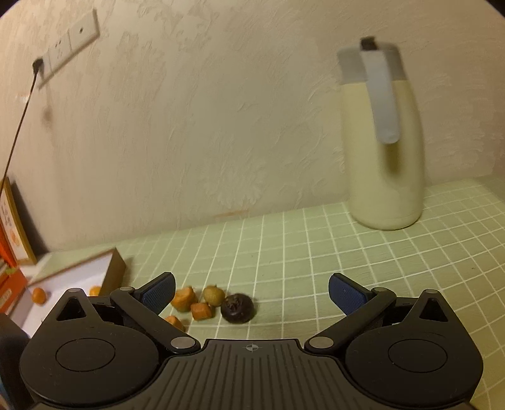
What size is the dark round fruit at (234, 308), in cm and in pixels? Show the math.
True size: about 3.8 cm
Opposite edges: (220, 308), (254, 308)
Size in the image = 254 - 220 = 34 px
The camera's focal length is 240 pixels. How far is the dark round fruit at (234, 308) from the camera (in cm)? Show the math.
Depth = focal length * true size / size in the image = 240 * 3.8 / 34 = 26.8 cm
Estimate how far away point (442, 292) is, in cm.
19.4
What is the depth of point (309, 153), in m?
0.416
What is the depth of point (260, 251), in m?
0.363
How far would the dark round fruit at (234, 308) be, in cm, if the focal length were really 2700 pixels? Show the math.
Depth = focal length * true size / size in the image = 2700 * 3.8 / 34 = 301.8 cm
